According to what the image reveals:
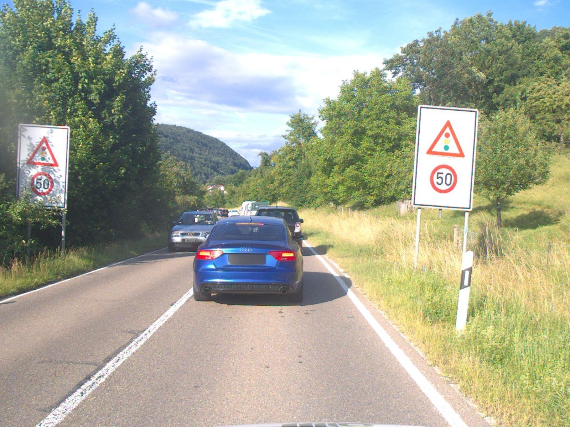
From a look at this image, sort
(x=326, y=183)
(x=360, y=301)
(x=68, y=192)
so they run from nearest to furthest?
(x=360, y=301) → (x=68, y=192) → (x=326, y=183)

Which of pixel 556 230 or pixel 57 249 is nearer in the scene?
pixel 57 249

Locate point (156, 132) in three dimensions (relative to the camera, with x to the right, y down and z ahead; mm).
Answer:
(-4876, -2942, 22029)

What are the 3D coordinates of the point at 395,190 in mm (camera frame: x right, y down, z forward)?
(8033, -1572, 41386)

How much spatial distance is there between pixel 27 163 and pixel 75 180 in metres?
2.90

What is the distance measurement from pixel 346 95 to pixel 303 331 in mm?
44796

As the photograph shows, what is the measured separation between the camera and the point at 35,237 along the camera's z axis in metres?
18.9

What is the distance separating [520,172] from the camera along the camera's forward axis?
22.0m

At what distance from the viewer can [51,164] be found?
14.7 meters

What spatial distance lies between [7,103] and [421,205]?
44.5 ft

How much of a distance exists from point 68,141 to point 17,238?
262 cm

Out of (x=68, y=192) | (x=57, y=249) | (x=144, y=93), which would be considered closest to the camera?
(x=68, y=192)

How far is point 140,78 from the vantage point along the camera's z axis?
882 inches

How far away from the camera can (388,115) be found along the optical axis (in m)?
48.1

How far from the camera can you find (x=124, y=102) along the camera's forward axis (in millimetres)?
21324

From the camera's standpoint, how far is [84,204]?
58.6 feet

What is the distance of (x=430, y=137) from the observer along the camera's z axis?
1180 cm

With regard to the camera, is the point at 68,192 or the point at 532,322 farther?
the point at 68,192

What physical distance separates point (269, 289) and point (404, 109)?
45.0 metres

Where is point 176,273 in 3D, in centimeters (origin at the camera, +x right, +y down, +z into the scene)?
(-259, 136, 1380)

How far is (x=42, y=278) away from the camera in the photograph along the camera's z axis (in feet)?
38.3

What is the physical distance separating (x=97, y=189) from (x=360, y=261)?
8870 millimetres

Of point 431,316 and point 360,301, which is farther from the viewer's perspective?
point 360,301
